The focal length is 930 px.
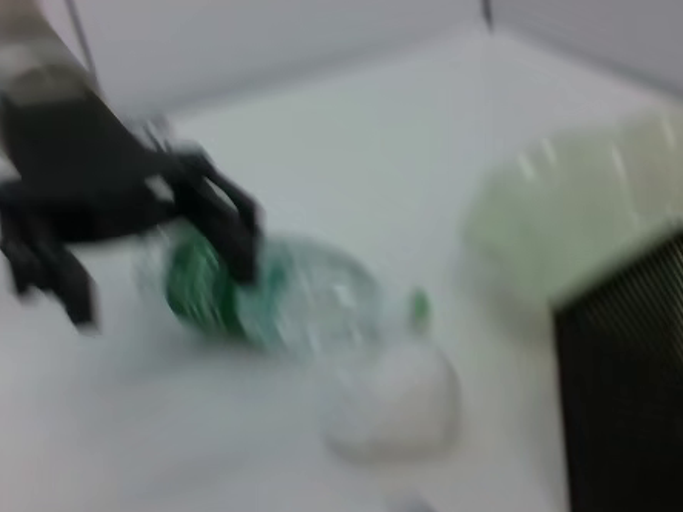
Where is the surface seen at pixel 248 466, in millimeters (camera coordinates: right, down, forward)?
(-45, 103, 453)

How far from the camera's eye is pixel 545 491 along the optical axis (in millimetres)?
410

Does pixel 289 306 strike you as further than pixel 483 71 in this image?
No

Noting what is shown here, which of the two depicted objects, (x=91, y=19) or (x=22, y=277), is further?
(x=91, y=19)

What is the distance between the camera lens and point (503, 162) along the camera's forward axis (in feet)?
2.297

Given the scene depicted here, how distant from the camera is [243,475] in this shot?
447 millimetres

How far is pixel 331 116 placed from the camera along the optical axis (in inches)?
33.02

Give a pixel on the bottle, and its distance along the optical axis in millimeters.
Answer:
(271, 295), 505 millimeters

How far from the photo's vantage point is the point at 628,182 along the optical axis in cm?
56.5

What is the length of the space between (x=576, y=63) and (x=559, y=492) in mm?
529

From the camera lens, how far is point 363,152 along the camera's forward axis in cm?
75.6

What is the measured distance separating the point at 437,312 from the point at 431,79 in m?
0.392

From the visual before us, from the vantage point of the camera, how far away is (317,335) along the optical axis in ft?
1.691

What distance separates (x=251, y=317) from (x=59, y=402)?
4.75 inches

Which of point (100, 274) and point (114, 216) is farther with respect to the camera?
point (100, 274)

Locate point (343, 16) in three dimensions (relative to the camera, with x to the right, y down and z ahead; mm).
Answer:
(2, -240, 935)

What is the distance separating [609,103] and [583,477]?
469 millimetres

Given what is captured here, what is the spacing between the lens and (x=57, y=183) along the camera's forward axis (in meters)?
0.376
